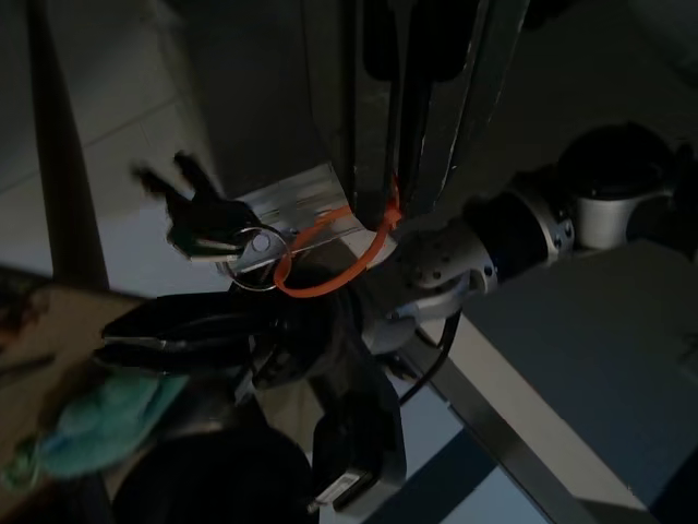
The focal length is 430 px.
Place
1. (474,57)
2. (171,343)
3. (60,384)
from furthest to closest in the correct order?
1. (60,384)
2. (171,343)
3. (474,57)

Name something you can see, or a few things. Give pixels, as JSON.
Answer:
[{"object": "silver key ring", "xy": [256, 250]}]

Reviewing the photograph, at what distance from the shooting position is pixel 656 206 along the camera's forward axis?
0.822 ft

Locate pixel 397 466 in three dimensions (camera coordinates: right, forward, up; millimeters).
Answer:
(19, 174, -80)

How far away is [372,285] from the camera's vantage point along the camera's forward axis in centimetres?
27.5

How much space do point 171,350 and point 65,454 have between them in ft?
0.540

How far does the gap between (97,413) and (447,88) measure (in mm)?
283

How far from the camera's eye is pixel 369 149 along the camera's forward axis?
0.245 feet

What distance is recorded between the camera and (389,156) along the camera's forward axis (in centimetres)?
7.7

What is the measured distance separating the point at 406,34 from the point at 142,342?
14.8 centimetres

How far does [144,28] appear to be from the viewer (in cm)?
86.1

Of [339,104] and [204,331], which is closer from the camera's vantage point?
[339,104]

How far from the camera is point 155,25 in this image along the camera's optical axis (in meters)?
0.868

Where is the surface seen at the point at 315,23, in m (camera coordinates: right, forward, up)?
(-0.005, 0.061, 0.035)

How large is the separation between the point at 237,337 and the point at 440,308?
14.1 centimetres

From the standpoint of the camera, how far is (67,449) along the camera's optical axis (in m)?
0.266

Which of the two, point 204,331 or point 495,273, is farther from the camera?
point 495,273

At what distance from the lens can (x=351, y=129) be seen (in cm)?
7.1
